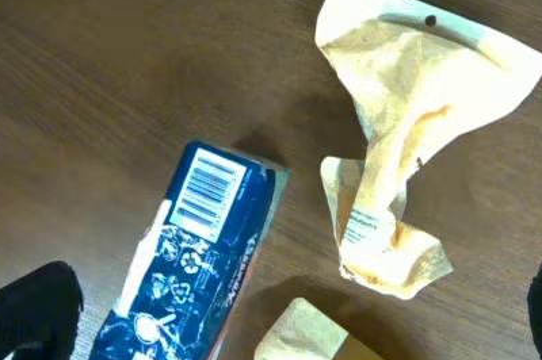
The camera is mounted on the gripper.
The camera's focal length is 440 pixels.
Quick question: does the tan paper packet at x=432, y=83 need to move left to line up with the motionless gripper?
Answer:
yes
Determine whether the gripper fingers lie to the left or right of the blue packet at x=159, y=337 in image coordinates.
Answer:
right
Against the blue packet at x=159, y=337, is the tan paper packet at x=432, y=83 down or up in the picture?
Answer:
up
